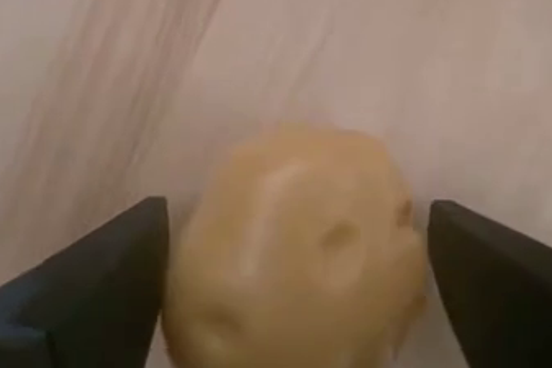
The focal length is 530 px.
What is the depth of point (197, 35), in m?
0.118
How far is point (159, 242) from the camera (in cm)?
9.4
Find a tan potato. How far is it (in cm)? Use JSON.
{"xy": [290, 272], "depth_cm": 8.4}
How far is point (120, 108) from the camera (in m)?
0.117
